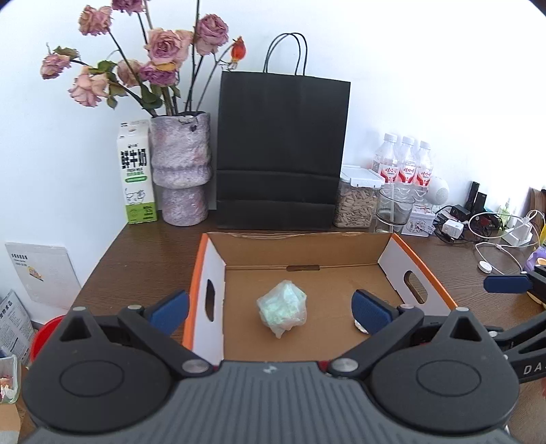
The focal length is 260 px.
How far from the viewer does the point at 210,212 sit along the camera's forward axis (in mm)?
614

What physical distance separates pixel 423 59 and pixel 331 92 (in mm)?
363

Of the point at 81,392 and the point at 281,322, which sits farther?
the point at 281,322

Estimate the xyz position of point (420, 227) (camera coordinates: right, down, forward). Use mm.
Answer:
(380, -2, 568)

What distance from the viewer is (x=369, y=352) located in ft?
0.211

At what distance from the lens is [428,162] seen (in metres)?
0.589

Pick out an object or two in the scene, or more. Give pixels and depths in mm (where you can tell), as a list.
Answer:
- black paper bag (282,150): 490 mm
- seed jar (357,202): 556 mm
- crumpled pale-green plastic wad (282,307): 293 mm
- milk carton (137,174): 497 mm
- open cardboard box (307,253): 430 mm
- glass (394,210)

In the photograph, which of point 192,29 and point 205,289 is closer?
point 205,289

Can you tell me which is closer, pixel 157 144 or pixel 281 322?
pixel 281 322

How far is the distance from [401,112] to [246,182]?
1.483ft

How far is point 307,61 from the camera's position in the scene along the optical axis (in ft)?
1.633

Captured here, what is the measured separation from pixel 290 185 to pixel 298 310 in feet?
0.976

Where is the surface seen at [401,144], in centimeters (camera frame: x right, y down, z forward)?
(34.2, -22.1, 58.0)

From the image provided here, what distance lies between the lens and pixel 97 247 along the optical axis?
2.247 ft

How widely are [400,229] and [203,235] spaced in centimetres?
43.7

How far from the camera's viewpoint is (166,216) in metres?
0.549

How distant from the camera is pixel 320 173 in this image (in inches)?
20.16

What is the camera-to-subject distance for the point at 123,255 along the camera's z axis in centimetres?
43.7
